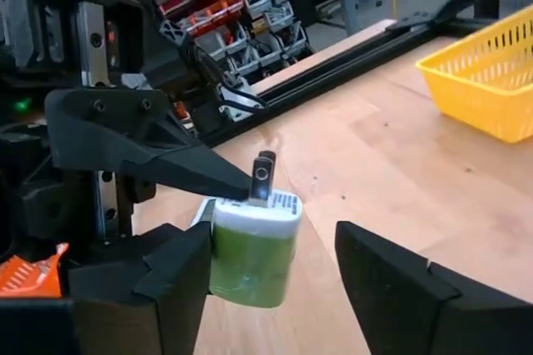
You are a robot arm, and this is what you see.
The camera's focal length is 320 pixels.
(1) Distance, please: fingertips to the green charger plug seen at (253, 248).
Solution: 9 mm.
